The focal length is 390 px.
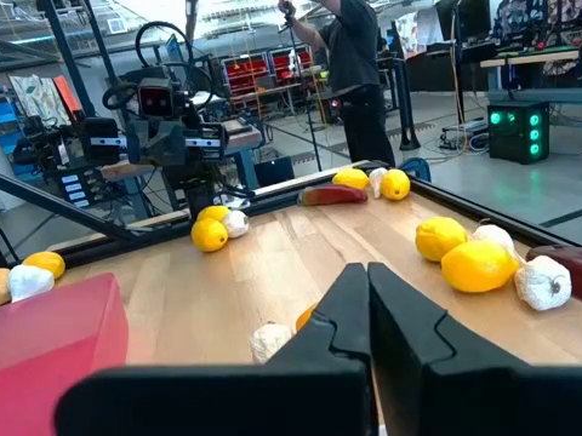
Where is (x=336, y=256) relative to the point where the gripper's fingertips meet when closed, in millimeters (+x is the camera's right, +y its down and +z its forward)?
(41, 32, 414)

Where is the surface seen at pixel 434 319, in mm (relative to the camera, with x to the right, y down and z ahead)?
(26, 18, 70)

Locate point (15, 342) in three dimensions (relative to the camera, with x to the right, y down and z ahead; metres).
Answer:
(-0.305, 0.138, 0.462)

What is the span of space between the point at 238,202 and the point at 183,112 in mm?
233

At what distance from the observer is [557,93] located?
9.990ft

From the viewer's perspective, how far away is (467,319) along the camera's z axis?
346 mm

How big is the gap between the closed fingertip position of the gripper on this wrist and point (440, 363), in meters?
0.052

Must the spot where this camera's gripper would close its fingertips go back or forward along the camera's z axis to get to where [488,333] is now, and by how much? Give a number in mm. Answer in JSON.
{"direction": "forward", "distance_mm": 216}

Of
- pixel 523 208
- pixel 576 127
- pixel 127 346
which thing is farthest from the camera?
pixel 576 127

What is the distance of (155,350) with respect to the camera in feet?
1.384

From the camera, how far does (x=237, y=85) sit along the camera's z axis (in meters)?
4.424

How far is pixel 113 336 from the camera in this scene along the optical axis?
1.297 feet

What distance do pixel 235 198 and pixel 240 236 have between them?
5.59 inches

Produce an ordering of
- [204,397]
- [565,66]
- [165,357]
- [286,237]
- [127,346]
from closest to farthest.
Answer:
[204,397] → [165,357] → [127,346] → [286,237] → [565,66]

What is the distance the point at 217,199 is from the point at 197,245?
16.2cm

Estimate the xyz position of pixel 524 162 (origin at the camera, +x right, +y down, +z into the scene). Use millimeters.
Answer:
(2016, -478, 3250)

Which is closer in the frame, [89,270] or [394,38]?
[89,270]

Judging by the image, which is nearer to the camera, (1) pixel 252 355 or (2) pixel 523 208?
(1) pixel 252 355

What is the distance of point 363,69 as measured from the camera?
2102 millimetres

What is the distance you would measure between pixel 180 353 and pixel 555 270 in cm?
36.0

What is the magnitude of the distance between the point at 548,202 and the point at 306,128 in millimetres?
2696

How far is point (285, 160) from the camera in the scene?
2.489 meters

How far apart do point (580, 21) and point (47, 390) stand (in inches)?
157.00

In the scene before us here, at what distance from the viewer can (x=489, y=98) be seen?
3.584 m

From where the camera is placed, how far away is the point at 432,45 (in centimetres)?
400.1

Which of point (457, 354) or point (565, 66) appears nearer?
point (457, 354)

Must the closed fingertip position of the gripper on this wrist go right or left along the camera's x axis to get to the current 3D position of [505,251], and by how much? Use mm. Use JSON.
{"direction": "right", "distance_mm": 188}
